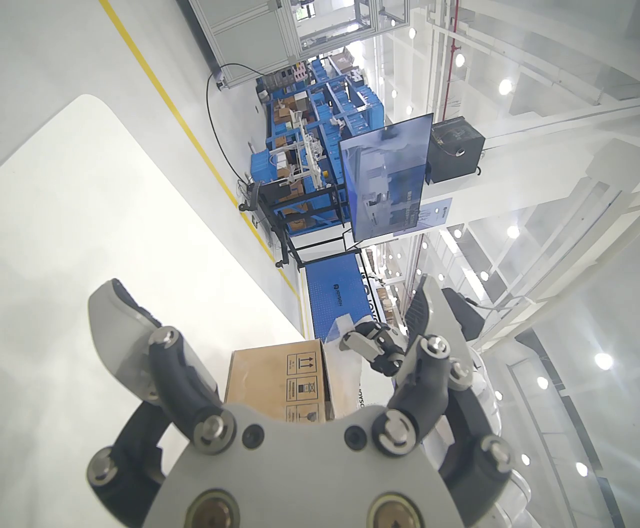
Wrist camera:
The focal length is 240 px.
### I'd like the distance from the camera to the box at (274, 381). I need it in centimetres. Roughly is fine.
36

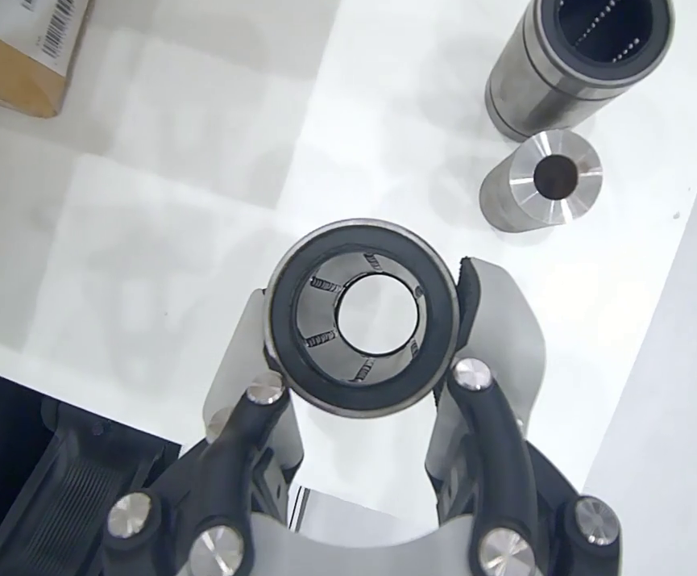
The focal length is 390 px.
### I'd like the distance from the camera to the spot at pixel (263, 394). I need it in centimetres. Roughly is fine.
9

